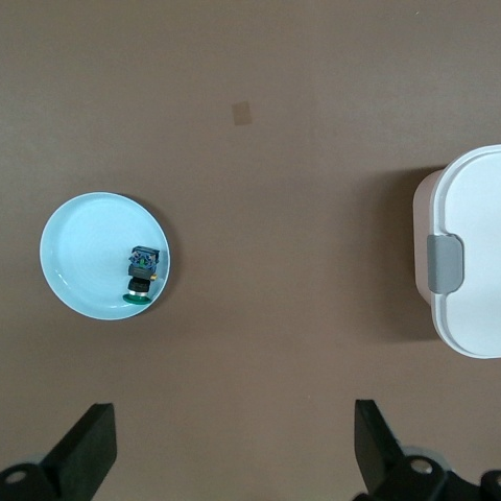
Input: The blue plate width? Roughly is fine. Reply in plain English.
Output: The real width of the blue plate is roughly 7 inches.
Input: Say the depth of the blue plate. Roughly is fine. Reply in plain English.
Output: In this image, the depth of the blue plate is roughly 23 inches.
